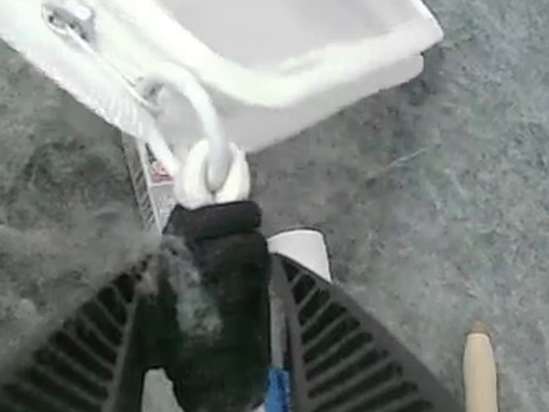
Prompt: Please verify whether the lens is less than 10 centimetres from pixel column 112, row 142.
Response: No

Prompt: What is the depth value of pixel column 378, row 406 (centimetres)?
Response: 9.6 centimetres

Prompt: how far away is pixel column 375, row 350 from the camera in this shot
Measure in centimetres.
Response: 10.6 centimetres

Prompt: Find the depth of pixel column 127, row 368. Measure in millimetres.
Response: 108 millimetres

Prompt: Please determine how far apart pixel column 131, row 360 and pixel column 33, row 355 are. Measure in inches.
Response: 0.6 inches

